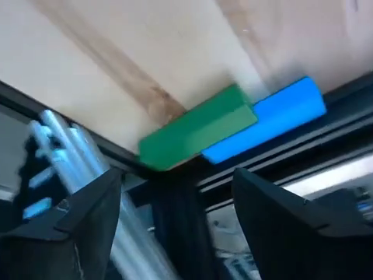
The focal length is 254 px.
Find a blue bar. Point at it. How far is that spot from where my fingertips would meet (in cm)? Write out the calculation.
Where the fingertips would meet: pixel (182, 182), depth ≈ 10.9 cm
Blue bar: pixel (267, 115), depth ≈ 15.4 cm
Forward = object depth − fingertip depth = 15.4 − 10.9 = 4.5 cm
Right of the fingertips ≈ 5.7 cm
Down from the fingertips ≈ -3.3 cm
Straight-line distance = √(forward² + right² + down²) = √(4.5² + 5.7² + (-3.3)²) = 8.0 cm
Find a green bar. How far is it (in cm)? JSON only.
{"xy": [200, 127], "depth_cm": 15.3}
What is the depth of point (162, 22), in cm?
11.1
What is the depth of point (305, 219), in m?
0.06
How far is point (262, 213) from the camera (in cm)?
8.2
